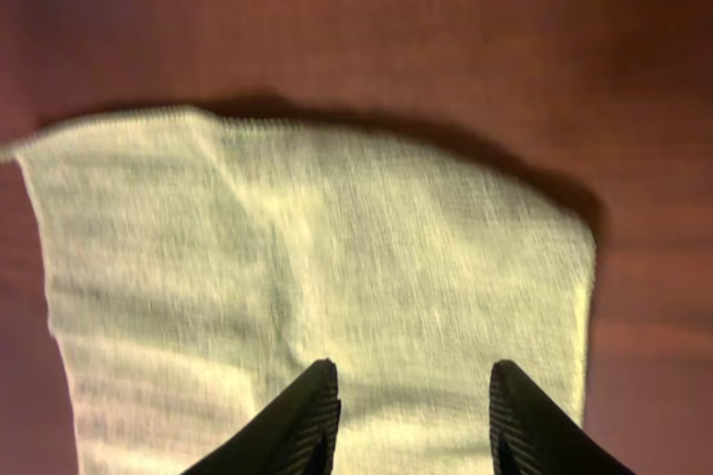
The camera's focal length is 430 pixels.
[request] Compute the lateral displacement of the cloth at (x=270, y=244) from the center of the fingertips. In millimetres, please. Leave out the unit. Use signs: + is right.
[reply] -70
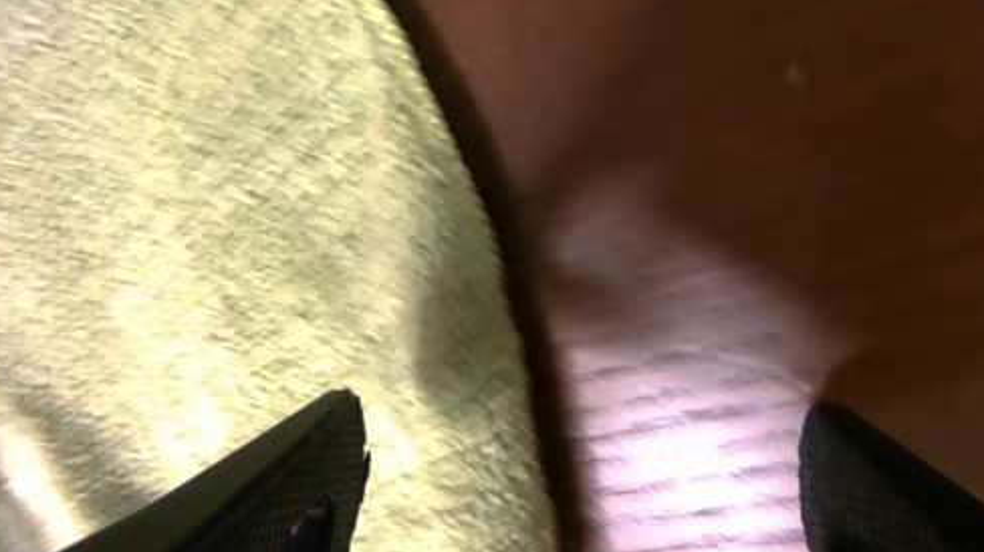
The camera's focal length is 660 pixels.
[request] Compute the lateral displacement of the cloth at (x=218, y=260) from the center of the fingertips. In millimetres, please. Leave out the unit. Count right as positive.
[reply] -74
